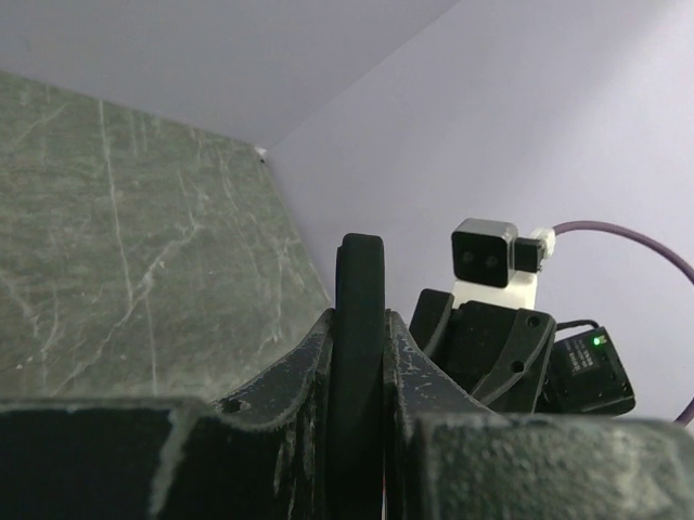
[request] Give me the range from the camera to pixel x=529, y=26. (in centimetres) Format: JSON
[reply] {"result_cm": 76.8}
[request] how much further back is pixel x=323, y=92 compared to pixel x=193, y=192
(in centimetres) Format: JSON
[reply] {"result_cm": 17.8}
[request] How far back from the lens is pixel x=466, y=139 in centimetres? Format: JSON
[reply] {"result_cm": 82.0}
[request] If I'm looking through this camera, how far away is pixel x=622, y=311 in centimetres? Format: JSON
[reply] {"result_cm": 71.9}
[request] Pixel x=461, y=310 vs pixel x=137, y=153: is the first one farther from the camera? Format: JSON
[reply] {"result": false}
[request] Based on this photo, what's the distance between pixel x=622, y=311 and pixel x=466, y=139 in centimetres? Format: JSON
[reply] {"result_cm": 39.1}
